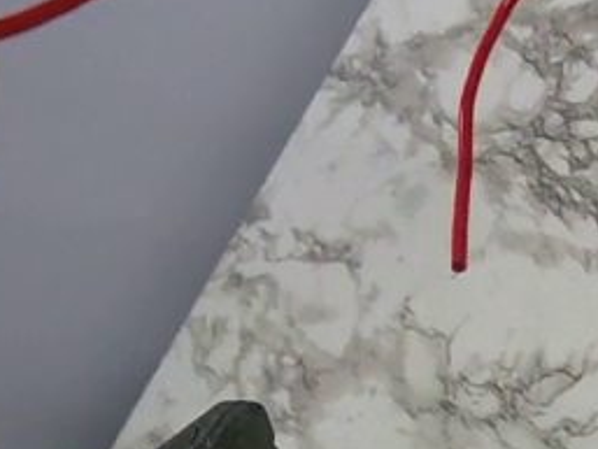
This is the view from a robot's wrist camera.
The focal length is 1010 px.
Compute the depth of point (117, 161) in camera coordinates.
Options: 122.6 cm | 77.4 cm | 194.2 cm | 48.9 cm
77.4 cm
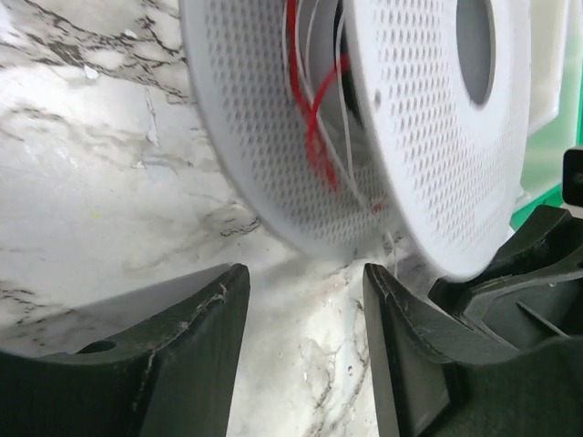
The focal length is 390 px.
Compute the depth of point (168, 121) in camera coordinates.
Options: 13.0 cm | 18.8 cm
13.0 cm
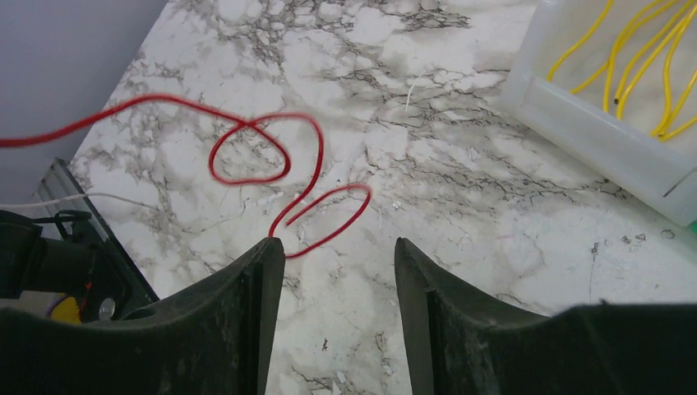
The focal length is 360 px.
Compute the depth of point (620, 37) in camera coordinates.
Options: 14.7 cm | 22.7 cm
22.7 cm
